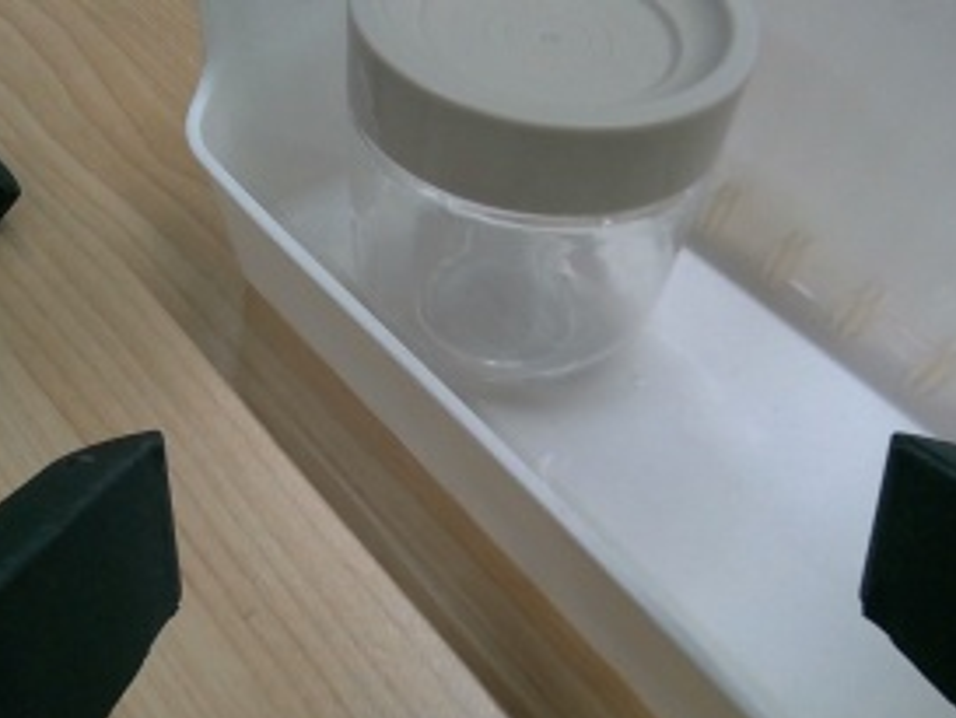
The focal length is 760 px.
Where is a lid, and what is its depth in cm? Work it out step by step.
Pixel: (548, 103)
Edges: (351, 106), (730, 106)
Size in the image = 730 - 351 = 379 px
Real size: about 6.8 cm
Distance from the camera = focal length * real size / size in the image = 760 * 6.8 / 379 = 13.6 cm
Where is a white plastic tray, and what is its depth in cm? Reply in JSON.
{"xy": [933, 281], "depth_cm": 19.5}
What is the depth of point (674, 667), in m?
0.128
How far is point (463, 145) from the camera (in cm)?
13.0
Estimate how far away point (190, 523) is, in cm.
18.0
